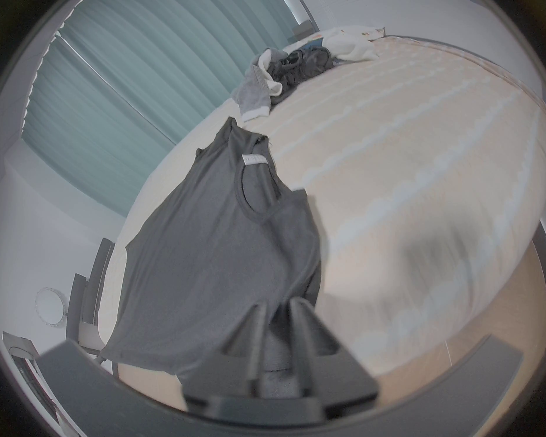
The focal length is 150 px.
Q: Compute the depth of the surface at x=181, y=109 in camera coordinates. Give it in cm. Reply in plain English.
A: The picture puts the surface at x=181, y=109 at a depth of 116.5 cm.
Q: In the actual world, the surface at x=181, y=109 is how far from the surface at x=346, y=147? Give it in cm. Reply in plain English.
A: The surface at x=346, y=147 lies at a distance from the surface at x=181, y=109 of about 173.3 cm.
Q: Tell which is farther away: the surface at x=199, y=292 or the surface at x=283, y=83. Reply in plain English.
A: Between the surface at x=199, y=292 and the surface at x=283, y=83, the more distant from the lens is the surface at x=283, y=83.
